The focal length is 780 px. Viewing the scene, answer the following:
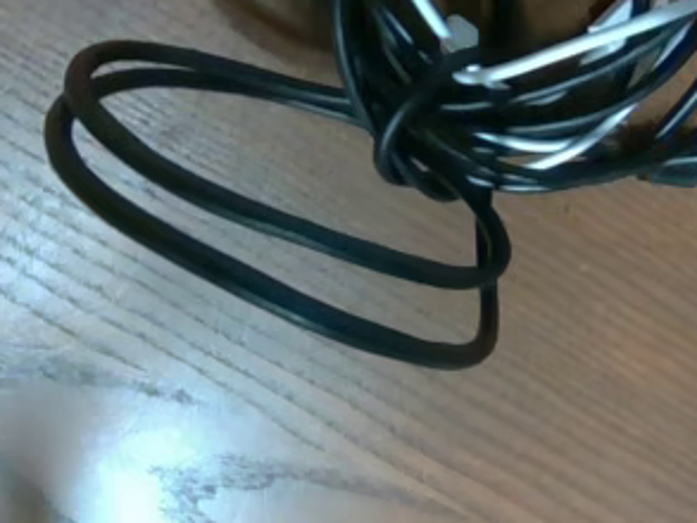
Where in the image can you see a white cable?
(633, 24)

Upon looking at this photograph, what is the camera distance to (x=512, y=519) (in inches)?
11.00

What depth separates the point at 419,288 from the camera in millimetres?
244

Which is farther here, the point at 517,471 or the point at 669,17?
the point at 517,471

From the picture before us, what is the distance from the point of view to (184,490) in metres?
0.263

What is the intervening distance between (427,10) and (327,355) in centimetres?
11.5

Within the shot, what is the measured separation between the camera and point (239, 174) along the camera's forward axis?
22.6cm

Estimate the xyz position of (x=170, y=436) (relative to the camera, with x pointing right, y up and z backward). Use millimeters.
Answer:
(-59, -58, -255)

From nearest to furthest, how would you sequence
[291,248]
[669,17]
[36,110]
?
[669,17]
[36,110]
[291,248]

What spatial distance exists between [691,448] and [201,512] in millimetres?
176

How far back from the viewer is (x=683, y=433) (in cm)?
27.3

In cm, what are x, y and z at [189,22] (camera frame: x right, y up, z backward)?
(-4.3, 6.5, -21.1)

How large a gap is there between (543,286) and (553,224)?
2.1 centimetres

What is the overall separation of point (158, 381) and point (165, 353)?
0.034 feet

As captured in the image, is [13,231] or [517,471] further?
[517,471]

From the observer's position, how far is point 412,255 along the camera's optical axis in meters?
0.236

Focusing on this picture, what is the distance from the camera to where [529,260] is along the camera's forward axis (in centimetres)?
24.4

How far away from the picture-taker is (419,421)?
0.858ft
